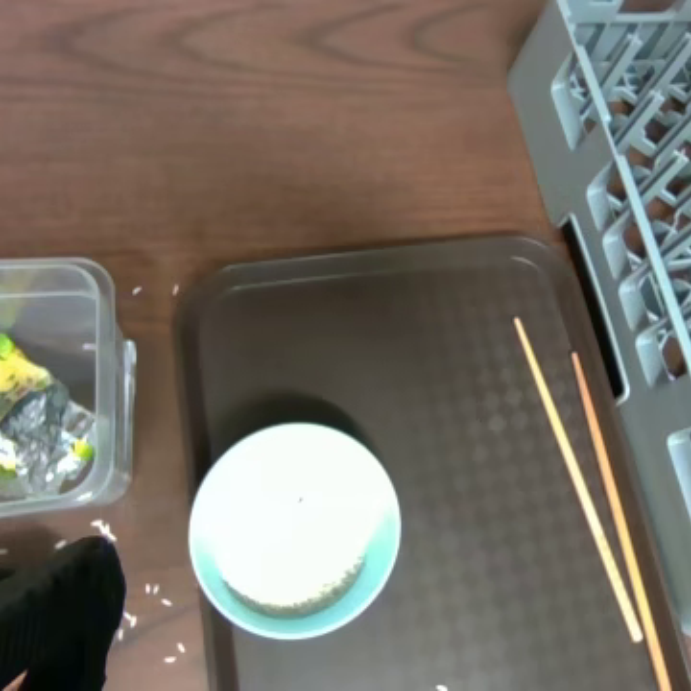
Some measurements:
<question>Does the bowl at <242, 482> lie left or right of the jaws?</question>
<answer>left</answer>
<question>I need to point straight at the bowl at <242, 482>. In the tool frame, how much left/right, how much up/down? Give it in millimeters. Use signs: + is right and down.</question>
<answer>-106, 169</answer>
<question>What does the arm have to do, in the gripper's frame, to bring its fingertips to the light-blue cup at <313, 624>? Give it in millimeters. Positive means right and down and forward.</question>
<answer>-59, 225, 176</answer>
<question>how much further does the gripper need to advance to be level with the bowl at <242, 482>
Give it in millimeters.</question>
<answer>232</answer>
